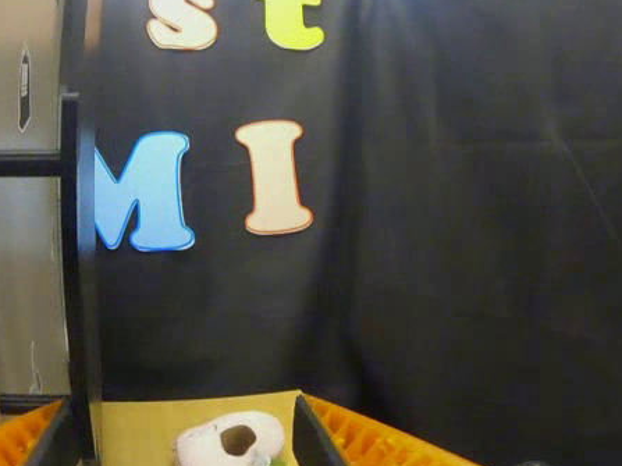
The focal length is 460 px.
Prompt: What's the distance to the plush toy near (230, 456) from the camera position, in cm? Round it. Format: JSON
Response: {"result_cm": 57}

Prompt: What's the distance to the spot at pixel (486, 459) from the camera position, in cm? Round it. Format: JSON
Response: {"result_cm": 75}

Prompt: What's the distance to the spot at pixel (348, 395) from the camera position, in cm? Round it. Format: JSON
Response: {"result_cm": 110}

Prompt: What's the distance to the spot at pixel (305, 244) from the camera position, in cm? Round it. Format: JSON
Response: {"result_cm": 107}

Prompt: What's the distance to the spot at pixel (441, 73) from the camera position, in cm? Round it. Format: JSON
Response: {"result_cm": 95}

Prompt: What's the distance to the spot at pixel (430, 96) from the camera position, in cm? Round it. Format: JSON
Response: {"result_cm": 97}

